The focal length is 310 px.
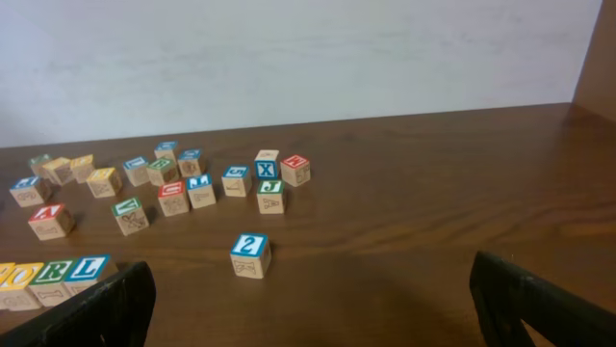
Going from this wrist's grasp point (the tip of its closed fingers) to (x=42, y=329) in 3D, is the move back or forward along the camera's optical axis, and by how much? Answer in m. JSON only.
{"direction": "back", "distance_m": 0.033}

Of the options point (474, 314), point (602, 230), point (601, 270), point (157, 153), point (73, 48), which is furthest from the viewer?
point (73, 48)

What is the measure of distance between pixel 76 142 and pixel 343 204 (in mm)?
565

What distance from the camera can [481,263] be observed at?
0.291 feet

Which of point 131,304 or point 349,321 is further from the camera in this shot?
point 349,321

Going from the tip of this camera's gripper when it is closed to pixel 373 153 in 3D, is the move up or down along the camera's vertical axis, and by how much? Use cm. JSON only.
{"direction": "up", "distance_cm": 6.4}

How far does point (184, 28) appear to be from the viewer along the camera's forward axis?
0.526 metres

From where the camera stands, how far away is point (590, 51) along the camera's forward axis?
1.872 ft

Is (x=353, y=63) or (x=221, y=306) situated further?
(x=353, y=63)

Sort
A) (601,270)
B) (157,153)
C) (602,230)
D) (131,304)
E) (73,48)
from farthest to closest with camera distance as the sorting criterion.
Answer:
1. (73,48)
2. (157,153)
3. (602,230)
4. (601,270)
5. (131,304)

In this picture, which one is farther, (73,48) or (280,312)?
(73,48)

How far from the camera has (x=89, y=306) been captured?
70mm

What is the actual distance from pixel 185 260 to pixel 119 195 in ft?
0.628

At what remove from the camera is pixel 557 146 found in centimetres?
47.3

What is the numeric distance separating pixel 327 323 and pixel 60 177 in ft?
1.516

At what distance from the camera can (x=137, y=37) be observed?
0.530m

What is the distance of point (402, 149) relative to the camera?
0.499 m

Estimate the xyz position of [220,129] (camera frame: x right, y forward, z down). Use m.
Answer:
(-0.167, 0.621, -0.084)

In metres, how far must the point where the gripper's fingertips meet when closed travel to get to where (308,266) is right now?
0.223

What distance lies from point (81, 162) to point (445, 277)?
20.45 inches

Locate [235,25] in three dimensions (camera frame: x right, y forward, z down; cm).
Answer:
(-11.8, 52.8, -24.8)

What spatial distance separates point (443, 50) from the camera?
1.850ft

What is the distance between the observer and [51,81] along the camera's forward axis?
0.561m

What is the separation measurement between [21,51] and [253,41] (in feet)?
1.310

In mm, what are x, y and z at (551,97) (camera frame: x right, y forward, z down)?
(495, 619, -148)

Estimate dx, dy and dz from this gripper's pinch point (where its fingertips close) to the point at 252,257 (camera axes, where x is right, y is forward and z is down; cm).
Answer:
(-4.8, 19.1, 4.4)

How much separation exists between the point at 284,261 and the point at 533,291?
26.7cm
